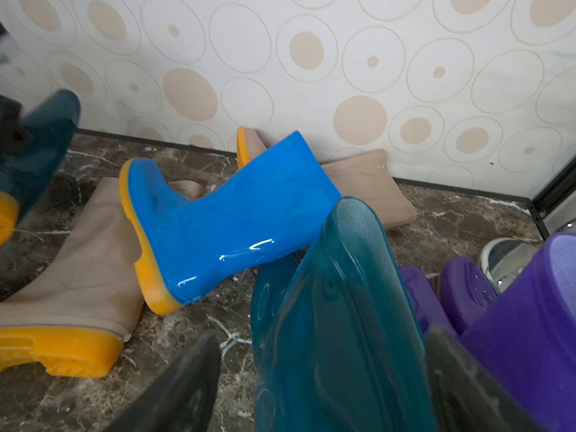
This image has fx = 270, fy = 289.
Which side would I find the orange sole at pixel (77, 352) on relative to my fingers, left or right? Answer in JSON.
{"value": "left"}
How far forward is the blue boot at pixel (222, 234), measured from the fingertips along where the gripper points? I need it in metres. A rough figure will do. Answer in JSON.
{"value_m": 0.24}
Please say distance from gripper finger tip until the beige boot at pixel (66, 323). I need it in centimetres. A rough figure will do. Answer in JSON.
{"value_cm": 35}
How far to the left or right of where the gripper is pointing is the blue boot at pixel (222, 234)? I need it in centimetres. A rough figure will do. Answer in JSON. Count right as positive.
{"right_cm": -14}
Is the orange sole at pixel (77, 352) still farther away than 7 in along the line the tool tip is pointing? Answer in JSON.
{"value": false}
